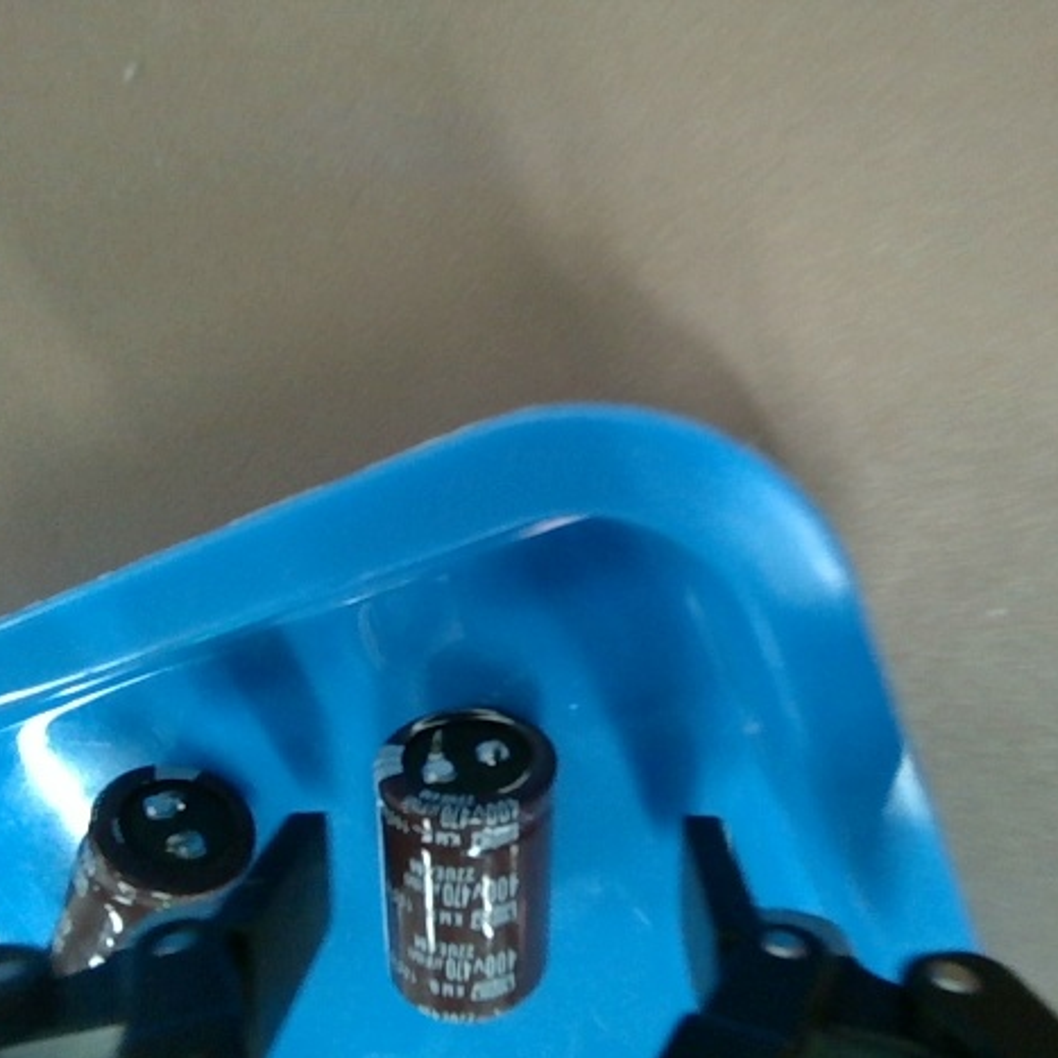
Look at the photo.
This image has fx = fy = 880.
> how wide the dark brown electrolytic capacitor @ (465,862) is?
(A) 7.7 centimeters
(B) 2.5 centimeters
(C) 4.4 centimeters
(B)
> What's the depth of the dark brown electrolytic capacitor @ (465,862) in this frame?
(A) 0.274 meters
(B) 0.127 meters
(B)
